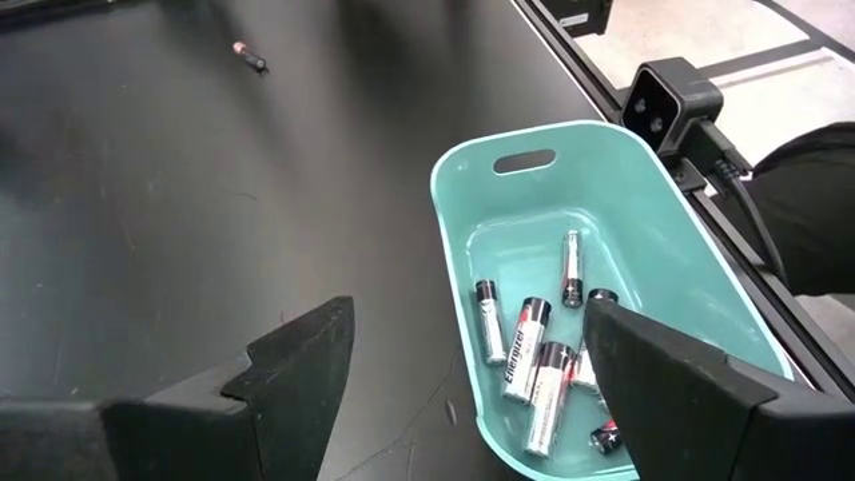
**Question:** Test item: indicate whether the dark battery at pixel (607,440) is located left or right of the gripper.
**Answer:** Right.

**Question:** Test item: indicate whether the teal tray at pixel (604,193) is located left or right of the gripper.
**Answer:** Right.

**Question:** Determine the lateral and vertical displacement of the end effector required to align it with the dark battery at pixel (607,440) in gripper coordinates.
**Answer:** Right 6 cm / down 9 cm.

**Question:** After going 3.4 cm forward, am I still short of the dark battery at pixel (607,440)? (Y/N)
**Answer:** Y.

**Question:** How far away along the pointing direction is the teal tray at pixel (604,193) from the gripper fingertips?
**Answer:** 13 cm.

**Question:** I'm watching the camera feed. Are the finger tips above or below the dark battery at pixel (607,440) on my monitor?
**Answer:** Above.

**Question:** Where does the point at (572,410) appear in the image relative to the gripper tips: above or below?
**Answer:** Below.

